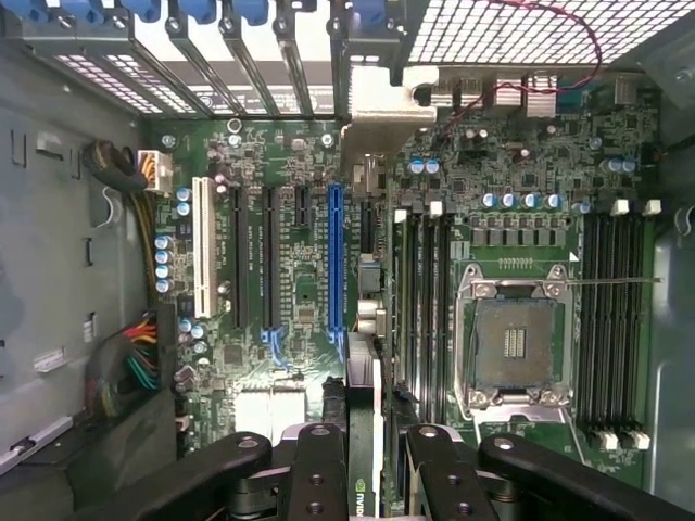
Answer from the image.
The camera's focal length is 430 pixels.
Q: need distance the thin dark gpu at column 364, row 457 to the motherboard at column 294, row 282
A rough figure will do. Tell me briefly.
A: About 0.16 m apart.
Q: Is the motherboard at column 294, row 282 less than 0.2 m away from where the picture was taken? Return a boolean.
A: false
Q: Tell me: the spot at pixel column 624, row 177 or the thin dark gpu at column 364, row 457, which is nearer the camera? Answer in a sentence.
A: The thin dark gpu at column 364, row 457 is nearer the lens.
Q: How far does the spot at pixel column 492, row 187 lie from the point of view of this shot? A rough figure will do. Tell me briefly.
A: 0.27 m or so.
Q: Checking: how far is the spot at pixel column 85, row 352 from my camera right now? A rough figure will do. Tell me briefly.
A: Close to 0.21 m.
